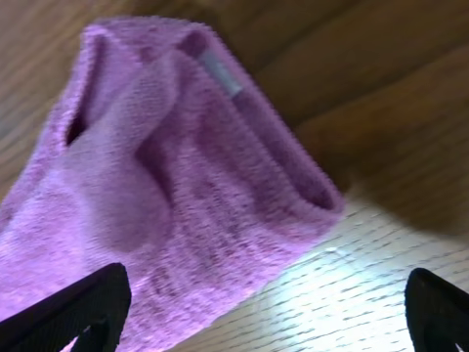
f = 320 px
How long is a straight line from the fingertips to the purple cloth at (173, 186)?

The purple cloth at (173, 186) is 2.2 in away.

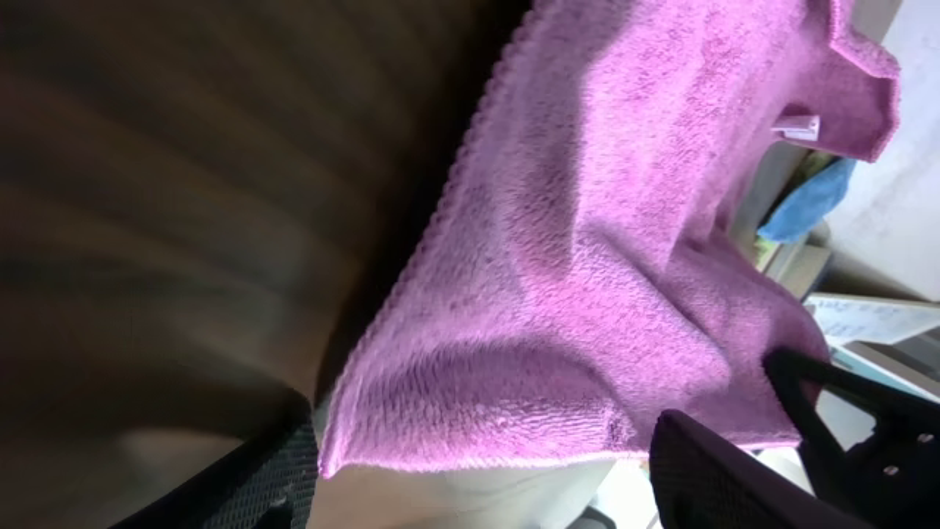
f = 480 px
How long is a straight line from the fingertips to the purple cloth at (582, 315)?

The purple cloth at (582, 315) is 2.6 in away.

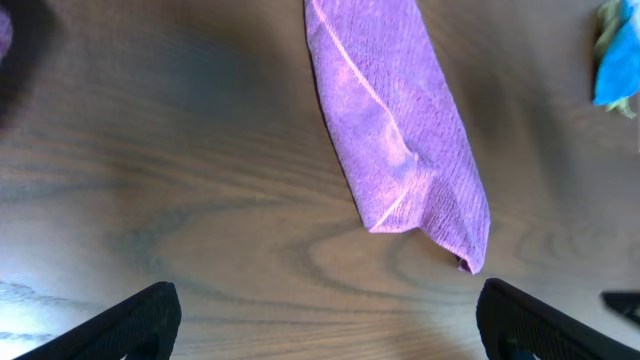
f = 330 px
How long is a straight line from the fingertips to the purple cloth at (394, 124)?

The purple cloth at (394, 124) is 7.8 in away.

